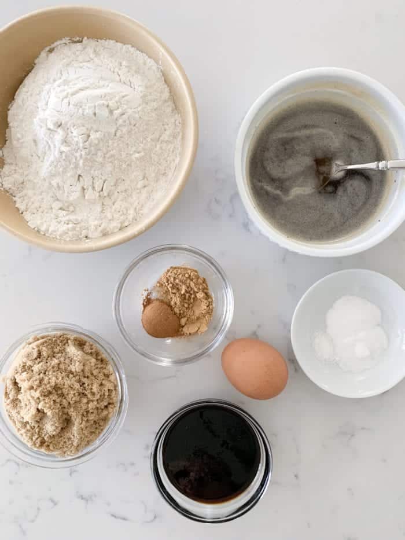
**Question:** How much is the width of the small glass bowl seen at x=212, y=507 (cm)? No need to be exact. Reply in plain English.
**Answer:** The real-world width of the small glass bowl seen at x=212, y=507 is close to 10 cm.

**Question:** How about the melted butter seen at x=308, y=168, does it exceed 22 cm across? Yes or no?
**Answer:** no

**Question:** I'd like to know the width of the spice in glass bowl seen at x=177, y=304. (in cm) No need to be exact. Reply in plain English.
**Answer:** For the spice in glass bowl seen at x=177, y=304, the width is 6 cm.

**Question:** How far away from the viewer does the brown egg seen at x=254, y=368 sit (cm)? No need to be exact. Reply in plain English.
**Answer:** The camera is separated from the brown egg seen at x=254, y=368 by 57 cm.

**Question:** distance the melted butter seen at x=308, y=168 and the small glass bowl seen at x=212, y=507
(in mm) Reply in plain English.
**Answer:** The distance from the melted butter seen at x=308, y=168 to the small glass bowl seen at x=212, y=507 is 285 mm.

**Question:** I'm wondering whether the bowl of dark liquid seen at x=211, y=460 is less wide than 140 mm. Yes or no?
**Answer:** yes

